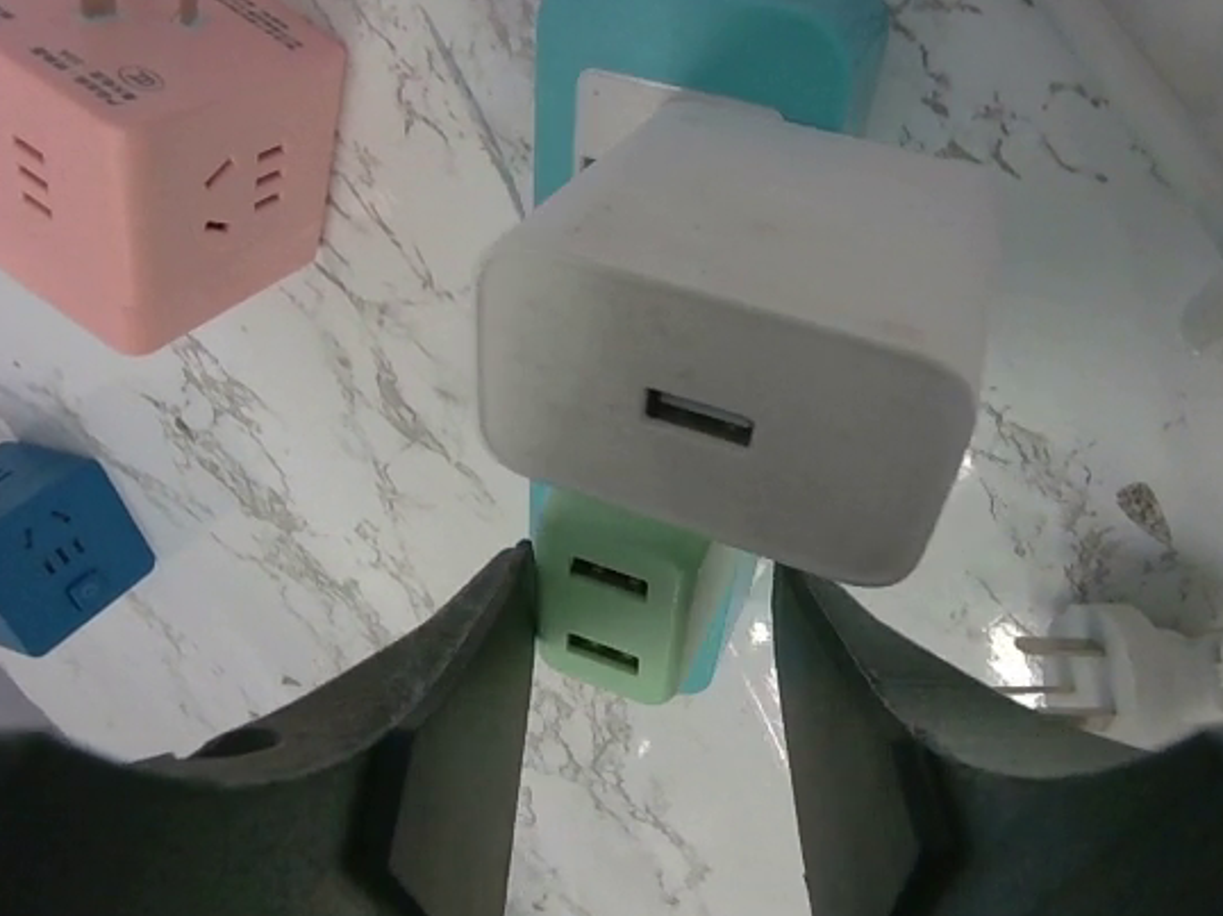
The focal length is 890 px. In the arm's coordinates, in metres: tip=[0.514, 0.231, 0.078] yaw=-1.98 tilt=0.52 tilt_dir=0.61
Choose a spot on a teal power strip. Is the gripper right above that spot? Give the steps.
Teal power strip: at (789, 37)
Where the gripper would land: (654, 567)
Offset right in the picture ≈ 0.012 m
Offset up in the picture ≈ 0.080 m
Picture right, in the arm's axes = (cos(yaw), sin(yaw)) = (cos(-1.98), sin(-1.98)) = (-0.398, -0.917)
Picture up, in the arm's axes = (-sin(yaw), cos(yaw)) = (0.917, -0.398)
Move = offset right · picture right + offset up · picture up = 0.012 · (-0.398, -0.917) + 0.080 · (0.917, -0.398) = (0.069, -0.043) m
Target = tip + move = (0.514, 0.231) + (0.069, -0.043) = (0.583, 0.188) m
Distance to move = √(0.069² + (-0.043)²) = 0.081 m
Lined up (within 0.02 m)? 0.081 ≥ 0.02, so no
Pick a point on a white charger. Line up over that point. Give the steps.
White charger: at (733, 321)
Where the gripper would land: (654, 567)
Offset right in the picture ≈ 0.024 m
Offset up in the picture ≈ 0.065 m
Picture right, in the arm's axes = (cos(yaw), sin(yaw)) = (cos(-1.98), sin(-1.98)) = (-0.398, -0.917)
Picture up, in the arm's axes = (-sin(yaw), cos(yaw)) = (0.917, -0.398)
Move = offset right · picture right + offset up · picture up = 0.024 · (-0.398, -0.917) + 0.065 · (0.917, -0.398) = (0.050, -0.048) m
Target = tip + move = (0.514, 0.231) + (0.050, -0.048) = (0.564, 0.183) m
Distance to move = √(0.050² + (-0.048)²) = 0.069 m
Lined up before the move (within 0.02 m)? 0.069 ≥ 0.02, so no
